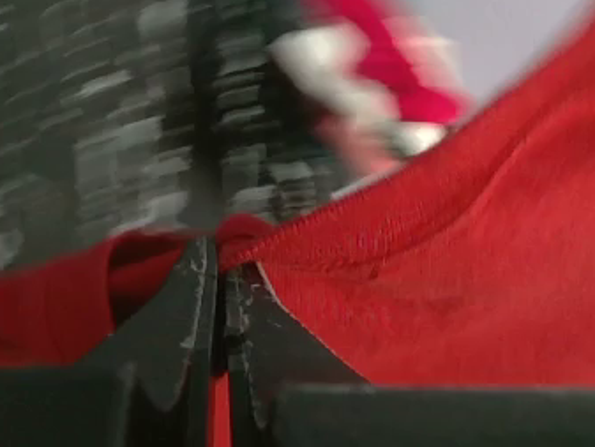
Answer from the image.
**Question:** How far does the camera sit from the spot at column 87, row 136 in centimeters? Number only.
**Answer:** 50

**Question:** Please compare the spot at column 110, row 136 and the spot at column 489, row 92 and say which is nearer to the camera.
**Answer:** spot at column 110, row 136

**Question:** What's the depth of the spot at column 43, row 152 in this frame in centimeters? Number only.
**Answer:** 46

**Question:** Based on this photo, what's the distance between the spot at column 29, row 382 and the spot at column 475, row 32 in centimeters? Number only.
**Answer:** 92

**Question:** how about the spot at column 475, row 53, is it farther than 60cm from the camera
**Answer:** yes

